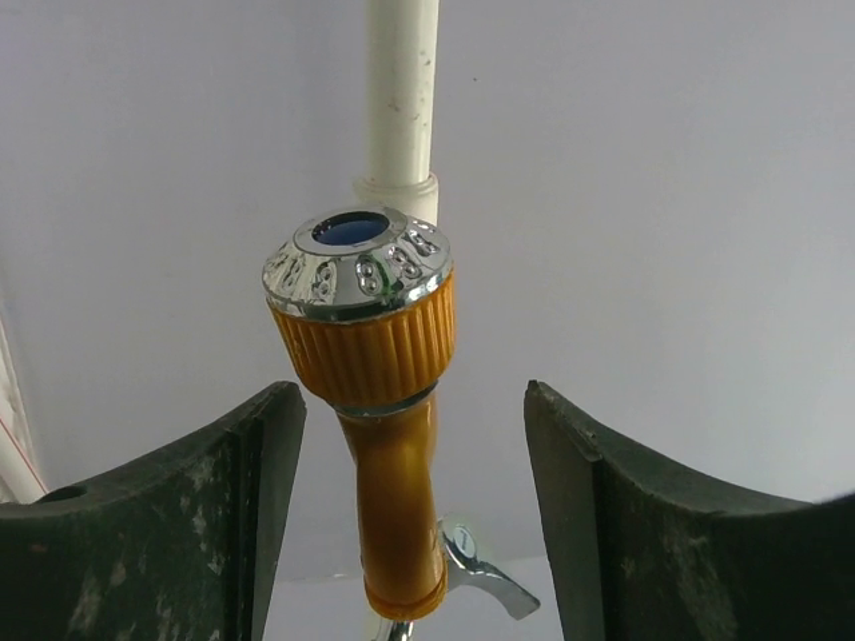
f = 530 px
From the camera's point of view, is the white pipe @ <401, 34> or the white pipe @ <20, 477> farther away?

white pipe @ <20, 477>

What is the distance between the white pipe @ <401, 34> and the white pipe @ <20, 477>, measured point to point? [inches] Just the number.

25.0

